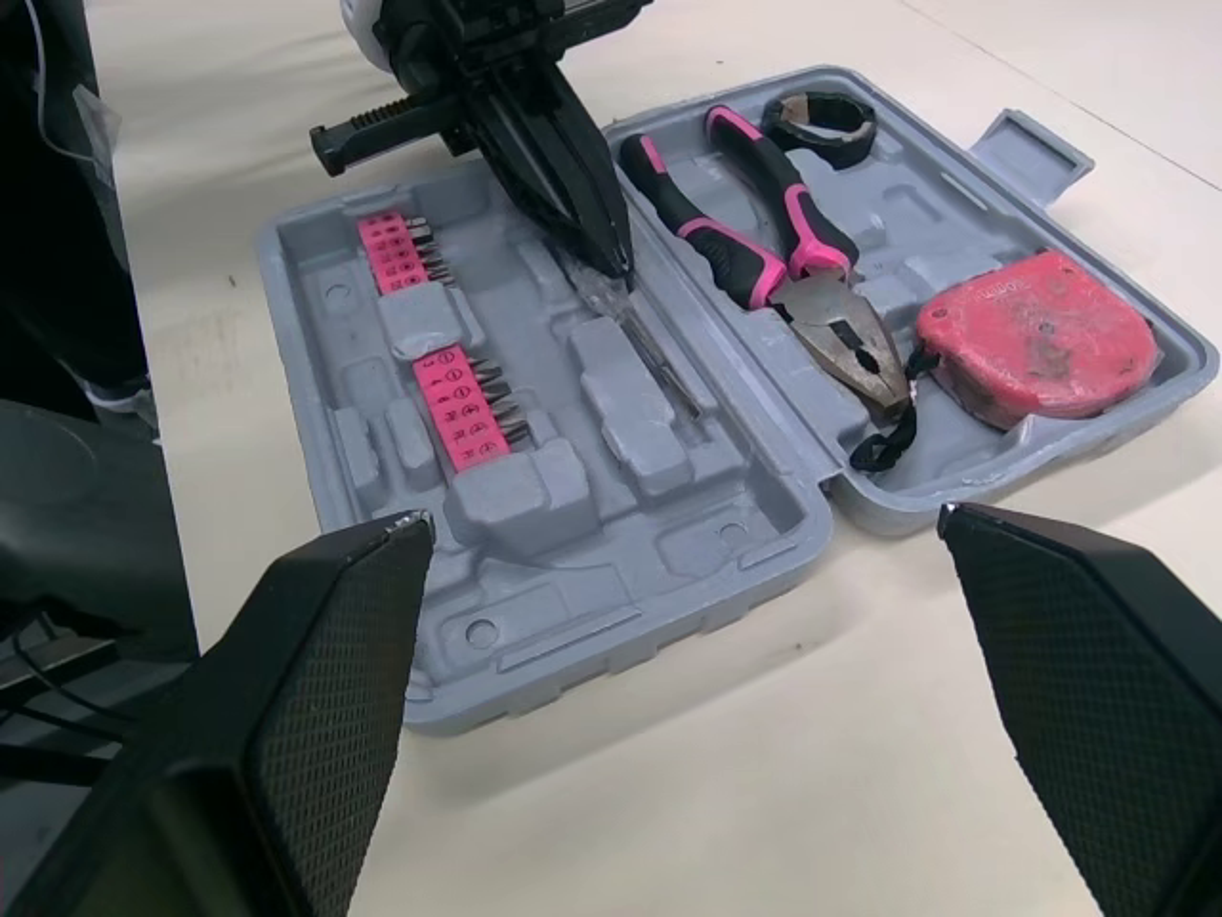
Estimate how far from the lens the pink tape measure is. Roughly is fine. Tell me briefly. Answer: Looking through the camera, the pink tape measure is about 229mm away.
Determine the physical width of the pink tape measure. Roughly is fine. Tell me briefly. Answer: To fit around the pink tape measure, the fingers should spread 63mm.
At what distance from the camera does the black tape roll appear? Roughly is fine. Tell me briefly. Answer: The depth of the black tape roll is 317mm.
